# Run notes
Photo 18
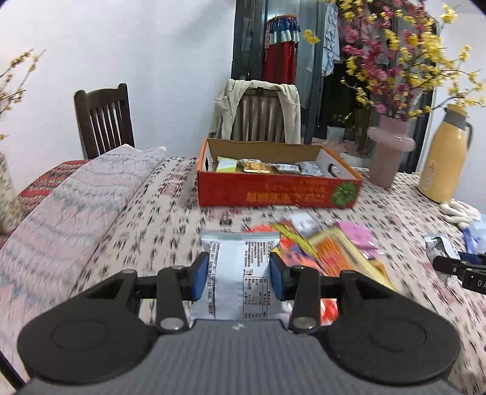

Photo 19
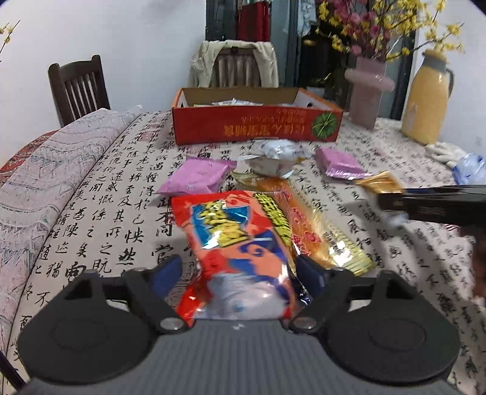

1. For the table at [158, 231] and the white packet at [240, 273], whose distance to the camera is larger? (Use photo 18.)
The table.
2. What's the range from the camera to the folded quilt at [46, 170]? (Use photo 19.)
0.291 meters.
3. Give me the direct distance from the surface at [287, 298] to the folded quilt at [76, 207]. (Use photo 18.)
0.417 meters.
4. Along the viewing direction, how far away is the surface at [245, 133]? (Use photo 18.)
1.330 meters.
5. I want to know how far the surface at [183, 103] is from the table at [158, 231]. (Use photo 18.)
1.584 meters.
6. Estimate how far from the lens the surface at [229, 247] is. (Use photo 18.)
0.141 meters.
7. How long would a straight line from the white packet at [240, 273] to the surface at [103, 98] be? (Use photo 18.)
0.985 meters.
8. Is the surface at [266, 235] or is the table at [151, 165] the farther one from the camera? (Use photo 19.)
The table at [151, 165].
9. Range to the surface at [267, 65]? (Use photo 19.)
1.136 meters.
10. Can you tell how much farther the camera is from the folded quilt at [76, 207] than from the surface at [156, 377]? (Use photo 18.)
0.312 meters.
